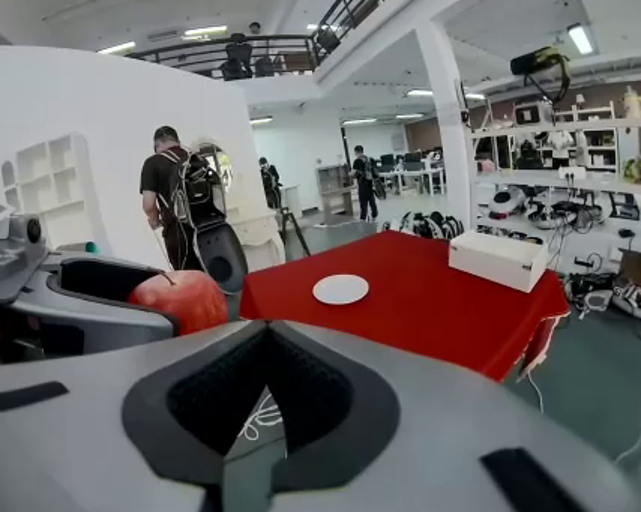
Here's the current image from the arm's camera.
nearest to cam (the point at (409, 144)|the point at (242, 50)): the point at (242, 50)
the point at (240, 59) camera range: 287 cm
3D distance between the point at (284, 307) and the point at (409, 144): 707 cm
